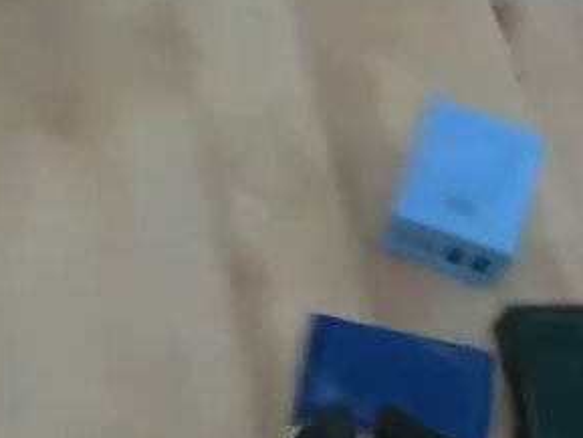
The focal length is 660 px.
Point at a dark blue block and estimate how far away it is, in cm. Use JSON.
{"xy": [372, 366], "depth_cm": 20.9}
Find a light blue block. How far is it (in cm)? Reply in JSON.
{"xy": [462, 200], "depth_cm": 22.5}
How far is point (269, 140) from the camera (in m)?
0.262
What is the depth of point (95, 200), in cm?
24.3
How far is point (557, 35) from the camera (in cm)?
30.5
